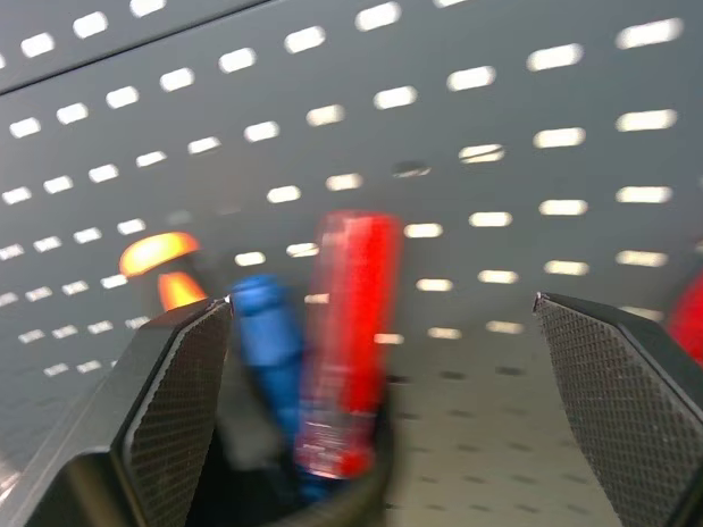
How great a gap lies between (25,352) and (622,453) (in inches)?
9.45

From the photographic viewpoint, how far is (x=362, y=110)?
13.6 centimetres

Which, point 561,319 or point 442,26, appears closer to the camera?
point 561,319

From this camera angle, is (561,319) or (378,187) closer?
(561,319)

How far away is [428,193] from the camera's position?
0.471ft

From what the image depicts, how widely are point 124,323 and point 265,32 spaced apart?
12.8cm

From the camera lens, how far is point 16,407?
22.9 centimetres

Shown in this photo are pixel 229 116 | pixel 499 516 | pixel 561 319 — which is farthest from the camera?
pixel 499 516

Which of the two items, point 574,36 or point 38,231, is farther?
point 38,231

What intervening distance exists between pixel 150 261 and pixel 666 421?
132 mm

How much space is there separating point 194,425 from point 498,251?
108 millimetres

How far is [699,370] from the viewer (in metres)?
0.066

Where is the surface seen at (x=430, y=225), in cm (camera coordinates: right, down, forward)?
(2.6, -1.2, 14.8)

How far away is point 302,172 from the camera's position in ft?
0.486

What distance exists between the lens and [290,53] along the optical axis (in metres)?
0.132

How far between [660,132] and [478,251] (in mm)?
60

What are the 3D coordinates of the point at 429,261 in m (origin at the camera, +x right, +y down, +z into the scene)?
(0.027, 0.000, 0.154)

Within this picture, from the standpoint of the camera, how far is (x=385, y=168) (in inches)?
5.61

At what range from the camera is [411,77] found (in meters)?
0.129

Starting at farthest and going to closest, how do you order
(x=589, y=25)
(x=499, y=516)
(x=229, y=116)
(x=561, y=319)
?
(x=499, y=516) > (x=229, y=116) > (x=589, y=25) > (x=561, y=319)

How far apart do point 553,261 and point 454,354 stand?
0.165ft

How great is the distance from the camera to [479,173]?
137 millimetres

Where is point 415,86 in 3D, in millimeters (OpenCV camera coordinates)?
(18, -51, 130)
